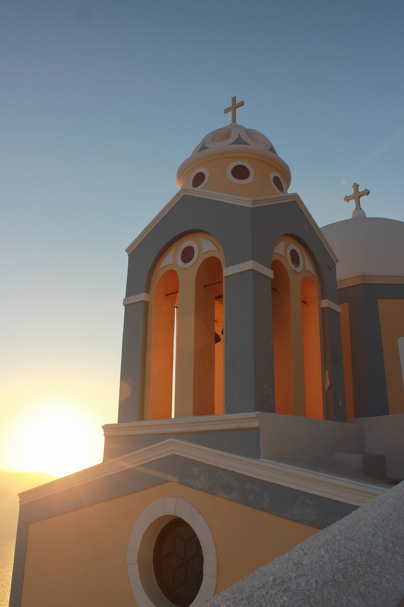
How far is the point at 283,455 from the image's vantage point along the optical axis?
5.80 meters

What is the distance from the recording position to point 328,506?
14.7 ft

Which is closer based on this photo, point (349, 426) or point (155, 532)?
point (155, 532)

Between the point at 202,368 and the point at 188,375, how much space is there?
0.25 metres

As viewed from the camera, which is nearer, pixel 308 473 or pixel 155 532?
pixel 308 473

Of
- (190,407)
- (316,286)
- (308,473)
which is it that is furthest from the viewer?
(316,286)

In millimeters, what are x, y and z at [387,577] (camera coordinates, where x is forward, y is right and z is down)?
(1075, 411, 607)

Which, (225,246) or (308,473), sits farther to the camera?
(225,246)

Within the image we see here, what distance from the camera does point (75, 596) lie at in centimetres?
575

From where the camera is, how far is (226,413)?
240 inches

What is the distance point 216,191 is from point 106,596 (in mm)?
6305

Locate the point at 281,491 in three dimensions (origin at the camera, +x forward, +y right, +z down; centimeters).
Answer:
(477, 78, 184)

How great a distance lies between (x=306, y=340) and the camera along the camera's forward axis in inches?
321

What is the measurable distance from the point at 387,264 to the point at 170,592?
765cm

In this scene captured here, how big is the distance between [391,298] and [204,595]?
7.09 meters

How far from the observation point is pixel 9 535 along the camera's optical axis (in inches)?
1670

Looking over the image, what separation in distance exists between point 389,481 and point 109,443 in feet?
13.3

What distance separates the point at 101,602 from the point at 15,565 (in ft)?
5.74

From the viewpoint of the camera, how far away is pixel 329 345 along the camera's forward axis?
7.99 meters

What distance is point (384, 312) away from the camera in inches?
389

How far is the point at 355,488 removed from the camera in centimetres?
437

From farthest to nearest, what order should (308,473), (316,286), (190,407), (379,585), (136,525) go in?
(316,286), (190,407), (136,525), (308,473), (379,585)

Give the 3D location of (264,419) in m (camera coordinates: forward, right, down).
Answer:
(5.69, 0.73, 1.35)
